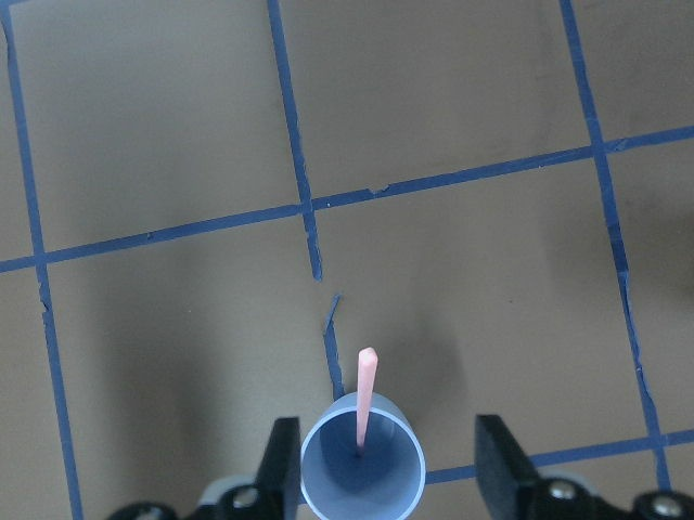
end effector tip to the cup near (376,484) distance ... 23.4 cm
